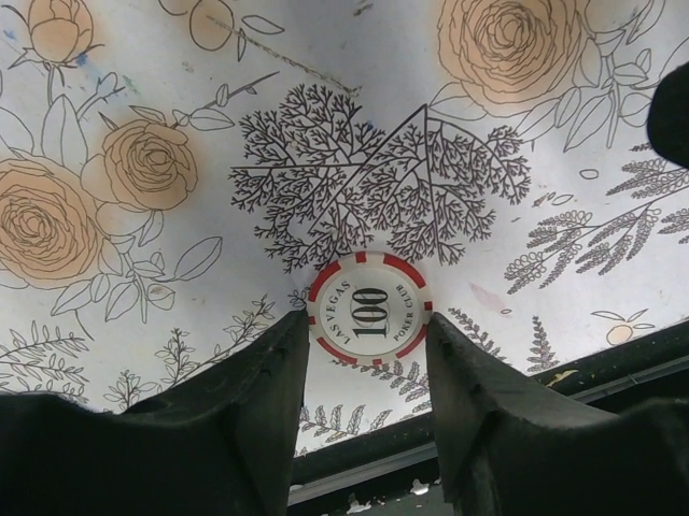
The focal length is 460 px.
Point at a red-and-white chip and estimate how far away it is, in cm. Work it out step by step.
Location: (370, 303)
Endpoints: (307, 308), (432, 308)
Size in pixels = 432 - 307 = 125 px
Real size ≈ 4.0 cm
Distance = focal length · real size / size in pixels = 460 · 4.0 / 125 = 14.7 cm
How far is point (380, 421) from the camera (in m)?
0.169
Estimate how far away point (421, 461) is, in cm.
18.0
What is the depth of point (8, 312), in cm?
15.0
